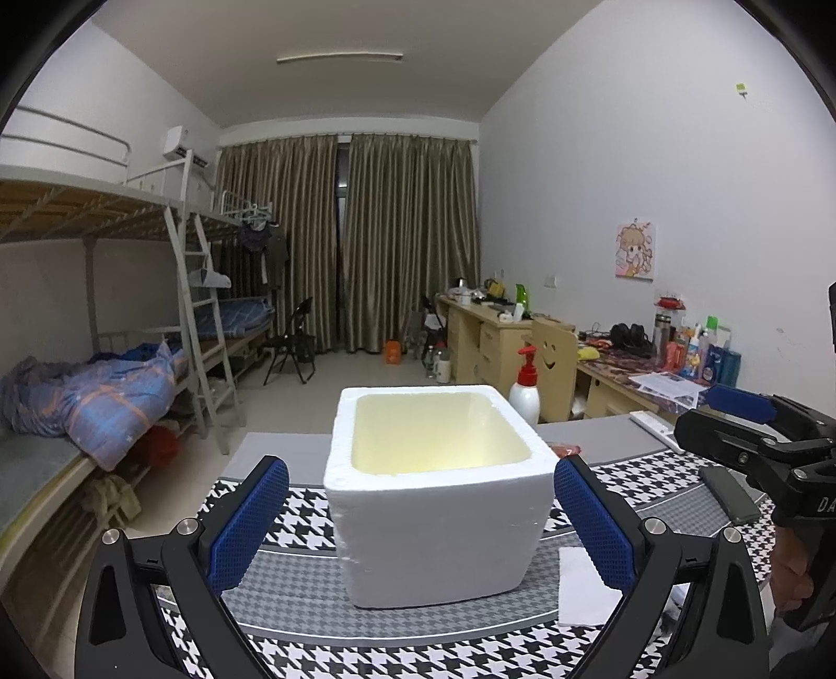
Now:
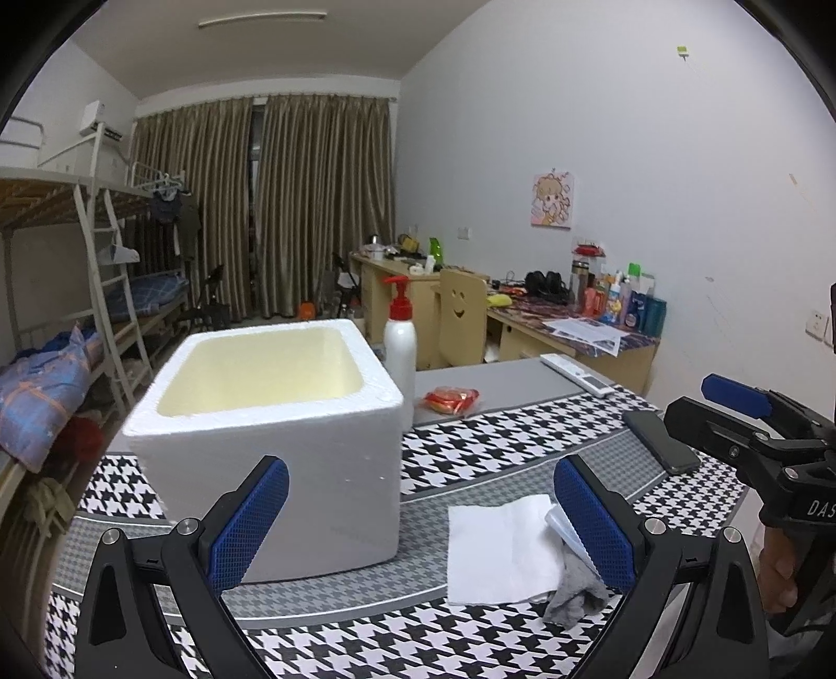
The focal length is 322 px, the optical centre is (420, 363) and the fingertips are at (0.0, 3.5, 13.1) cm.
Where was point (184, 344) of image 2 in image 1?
[343, 399]
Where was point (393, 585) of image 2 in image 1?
[515, 610]
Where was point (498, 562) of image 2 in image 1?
[599, 594]
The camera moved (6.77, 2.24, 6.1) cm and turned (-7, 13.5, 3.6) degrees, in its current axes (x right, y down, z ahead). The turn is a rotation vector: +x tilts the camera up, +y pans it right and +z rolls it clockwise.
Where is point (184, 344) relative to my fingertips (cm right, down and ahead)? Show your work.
Match in image 1: (343, 399)
Lens distortion: too large to triangulate
Depth ≈ 24.2 cm
Right of the camera ≈ -22.1 cm
Down from the camera ≈ -1.8 cm
Offset = (right, down, depth) - fingertips = (-22.1, -1.8, 24.2) - (0.0, 3.5, 13.1) = (-22.1, -5.3, 11.1) cm
If I closed now, would that point be between the fingertips? no
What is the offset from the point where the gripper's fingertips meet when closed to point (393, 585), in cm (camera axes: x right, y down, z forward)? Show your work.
Match in image 1: (515, 610)
Lens distortion: too large to triangulate
Depth ≈ 21.7 cm
Right of the camera ≈ -2.2 cm
Down from the camera ≈ 18.1 cm
Offset = (right, down, depth) - fingertips = (-2.2, 18.1, 21.7) - (0.0, 3.5, 13.1) = (-2.2, 14.6, 8.6) cm
If I closed now, would that point be between the fingertips? no
